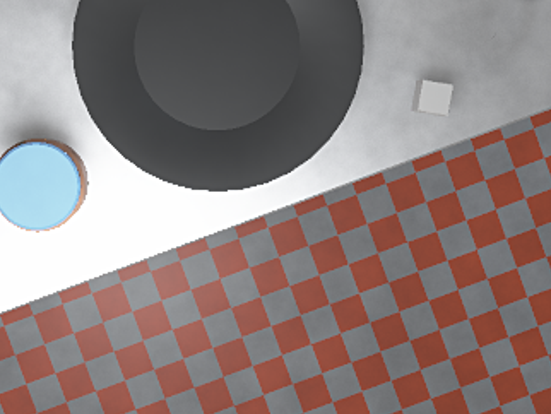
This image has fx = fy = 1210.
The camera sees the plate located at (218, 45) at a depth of 1019 millimetres.
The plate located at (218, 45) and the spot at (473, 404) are 887 millimetres apart.
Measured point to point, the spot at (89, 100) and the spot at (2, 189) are 125 millimetres apart.
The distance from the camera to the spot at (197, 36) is 1017 millimetres.
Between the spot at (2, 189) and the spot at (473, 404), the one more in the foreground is the spot at (2, 189).
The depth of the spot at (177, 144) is 1013 millimetres.
